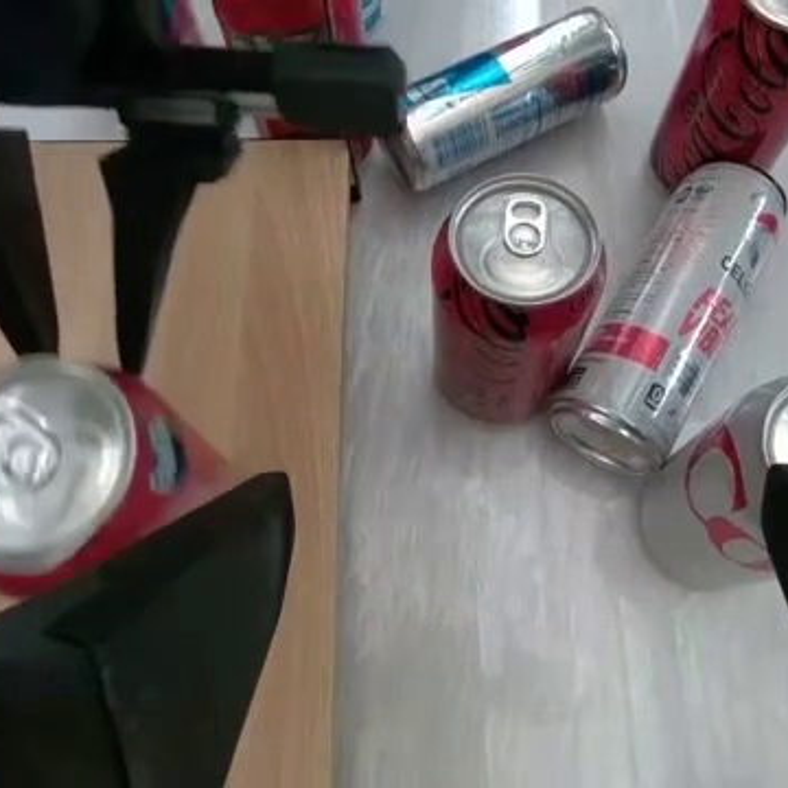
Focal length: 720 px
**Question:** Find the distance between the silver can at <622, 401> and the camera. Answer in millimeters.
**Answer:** 305 millimeters

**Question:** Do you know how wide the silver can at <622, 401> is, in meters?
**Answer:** 0.05 meters

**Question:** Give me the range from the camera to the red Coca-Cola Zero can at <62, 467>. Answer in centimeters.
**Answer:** 17 centimeters

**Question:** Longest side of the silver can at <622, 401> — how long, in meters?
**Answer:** 0.16 meters

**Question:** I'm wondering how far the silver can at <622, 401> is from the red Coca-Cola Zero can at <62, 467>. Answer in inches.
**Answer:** 8 inches

